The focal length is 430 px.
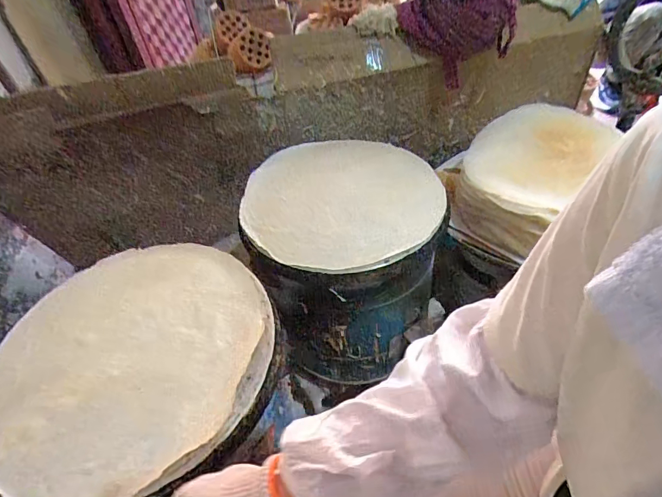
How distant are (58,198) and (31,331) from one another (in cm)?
62.8

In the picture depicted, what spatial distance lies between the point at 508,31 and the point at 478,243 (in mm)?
518

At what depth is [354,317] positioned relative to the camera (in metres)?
0.79

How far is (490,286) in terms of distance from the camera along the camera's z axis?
1.06 m

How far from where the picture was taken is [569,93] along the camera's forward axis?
1.22 meters

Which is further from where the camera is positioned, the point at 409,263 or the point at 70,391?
the point at 409,263

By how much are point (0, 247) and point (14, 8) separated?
2.515 feet

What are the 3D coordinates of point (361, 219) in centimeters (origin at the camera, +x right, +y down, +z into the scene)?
(5.5, -5.1, 76.1)

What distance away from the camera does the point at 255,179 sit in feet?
2.87

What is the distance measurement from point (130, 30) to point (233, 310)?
1562 mm

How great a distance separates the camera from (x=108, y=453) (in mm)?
500

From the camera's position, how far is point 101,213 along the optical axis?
1195mm

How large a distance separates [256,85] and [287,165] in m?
0.36

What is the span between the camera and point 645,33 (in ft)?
6.75

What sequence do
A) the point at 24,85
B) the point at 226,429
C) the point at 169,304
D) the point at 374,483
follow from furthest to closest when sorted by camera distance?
the point at 24,85 > the point at 169,304 > the point at 226,429 > the point at 374,483

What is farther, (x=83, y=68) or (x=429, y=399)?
(x=83, y=68)

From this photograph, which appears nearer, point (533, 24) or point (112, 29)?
point (533, 24)

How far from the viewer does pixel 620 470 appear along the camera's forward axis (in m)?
0.25

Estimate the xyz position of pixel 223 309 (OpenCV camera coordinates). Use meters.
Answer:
(-0.153, 0.087, 0.619)

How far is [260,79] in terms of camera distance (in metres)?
1.14

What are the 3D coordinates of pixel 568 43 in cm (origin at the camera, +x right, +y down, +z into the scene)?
(62.1, -53.3, 110.4)

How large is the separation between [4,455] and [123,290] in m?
0.24

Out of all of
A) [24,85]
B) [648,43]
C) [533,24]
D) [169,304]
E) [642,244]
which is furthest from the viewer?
[648,43]
